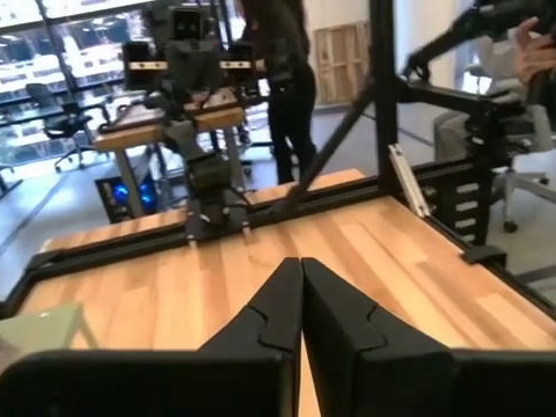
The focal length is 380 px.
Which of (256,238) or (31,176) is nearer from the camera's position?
(256,238)

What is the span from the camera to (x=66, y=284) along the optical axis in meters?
0.698

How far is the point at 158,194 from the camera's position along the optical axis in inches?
110.33

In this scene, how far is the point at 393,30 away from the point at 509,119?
0.353 metres

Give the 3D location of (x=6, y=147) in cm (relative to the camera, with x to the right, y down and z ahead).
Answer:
(-322.8, -72.3, 433.1)

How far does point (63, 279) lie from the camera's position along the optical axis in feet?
2.341

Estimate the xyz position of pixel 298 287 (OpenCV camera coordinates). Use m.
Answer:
(0.004, 0.018, 0.084)

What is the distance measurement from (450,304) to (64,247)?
2.597 ft

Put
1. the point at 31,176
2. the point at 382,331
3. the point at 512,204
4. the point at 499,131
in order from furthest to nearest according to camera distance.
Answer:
the point at 31,176 → the point at 512,204 → the point at 499,131 → the point at 382,331

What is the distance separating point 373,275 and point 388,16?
0.444m

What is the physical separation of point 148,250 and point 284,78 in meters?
1.544

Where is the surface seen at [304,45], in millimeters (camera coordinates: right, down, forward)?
(141, -888, 2055)

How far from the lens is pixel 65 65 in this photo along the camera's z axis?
4105mm

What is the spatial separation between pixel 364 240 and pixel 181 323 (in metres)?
0.341

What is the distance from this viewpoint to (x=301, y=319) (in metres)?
0.077

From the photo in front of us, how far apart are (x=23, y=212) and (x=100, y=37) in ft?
6.705

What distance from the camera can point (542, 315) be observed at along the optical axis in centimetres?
45.6

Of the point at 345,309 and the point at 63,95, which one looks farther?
the point at 63,95

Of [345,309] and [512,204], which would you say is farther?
[512,204]

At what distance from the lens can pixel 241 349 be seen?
58 mm

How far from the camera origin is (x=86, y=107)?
429.5 cm

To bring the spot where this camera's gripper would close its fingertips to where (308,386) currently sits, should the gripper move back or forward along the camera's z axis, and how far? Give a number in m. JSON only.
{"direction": "forward", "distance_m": 0.308}

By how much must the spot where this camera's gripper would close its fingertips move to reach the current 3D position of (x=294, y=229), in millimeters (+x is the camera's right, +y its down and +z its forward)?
(26, 22, 639)

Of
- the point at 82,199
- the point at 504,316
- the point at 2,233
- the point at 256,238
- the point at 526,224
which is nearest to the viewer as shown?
the point at 504,316

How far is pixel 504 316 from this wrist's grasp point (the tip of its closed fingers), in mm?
460

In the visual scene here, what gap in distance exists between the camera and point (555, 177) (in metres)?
2.567

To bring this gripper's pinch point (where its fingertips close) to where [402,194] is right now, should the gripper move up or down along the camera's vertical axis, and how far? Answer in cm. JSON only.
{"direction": "up", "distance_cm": 5.0}
